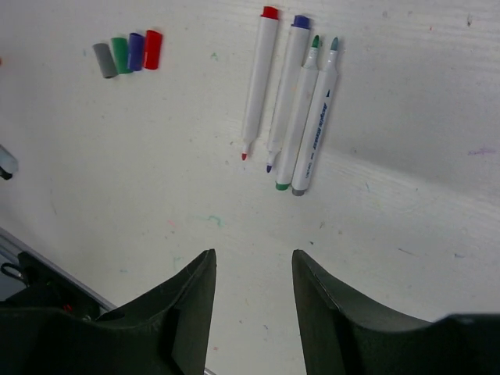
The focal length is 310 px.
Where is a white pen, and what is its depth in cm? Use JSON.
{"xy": [326, 77], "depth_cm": 20.3}
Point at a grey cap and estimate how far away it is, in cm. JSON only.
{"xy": [101, 48], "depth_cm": 28.6}
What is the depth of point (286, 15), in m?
0.205
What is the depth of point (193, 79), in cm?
25.7
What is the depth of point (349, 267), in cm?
24.8
